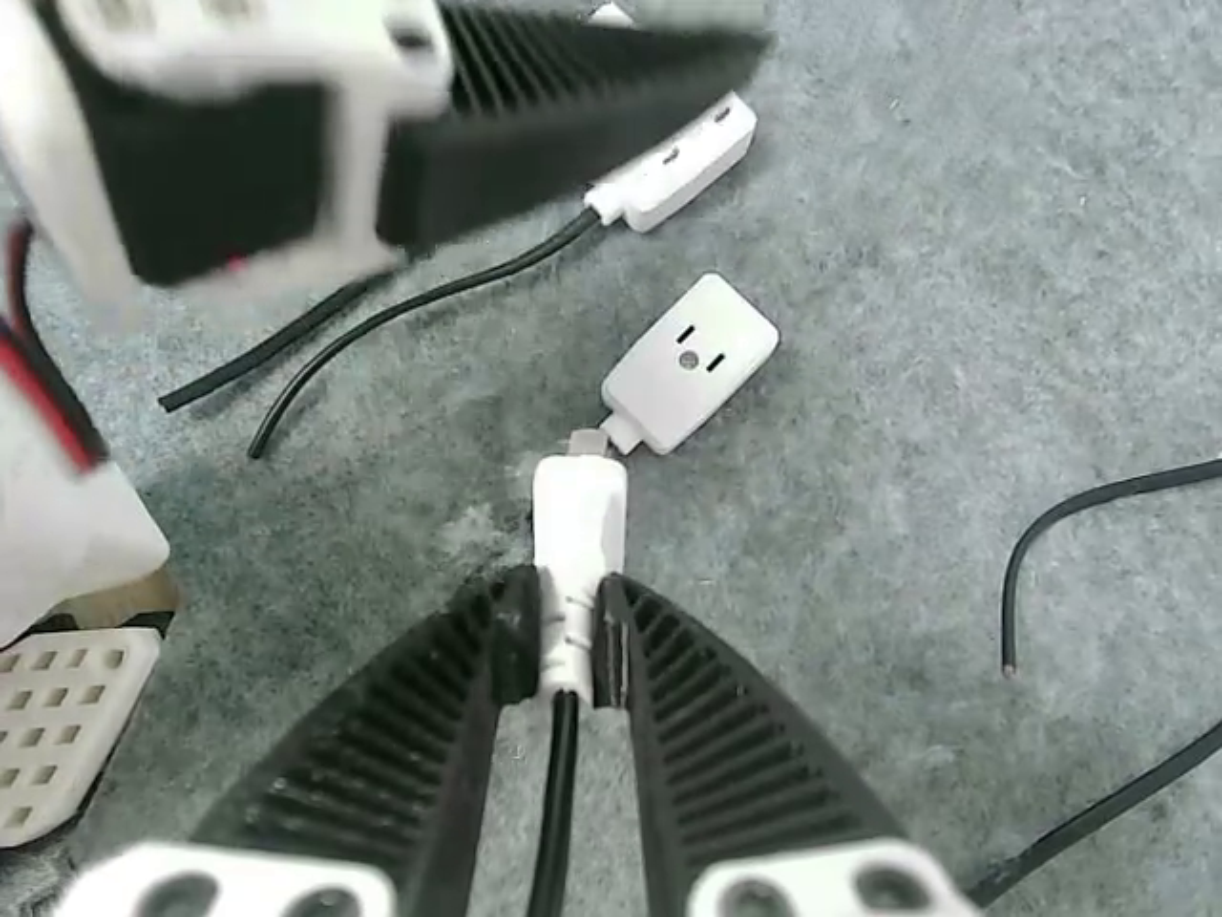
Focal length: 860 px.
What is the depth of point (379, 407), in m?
0.255
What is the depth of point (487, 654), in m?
0.112
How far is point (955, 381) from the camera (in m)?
0.273
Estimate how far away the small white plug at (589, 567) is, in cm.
14.0
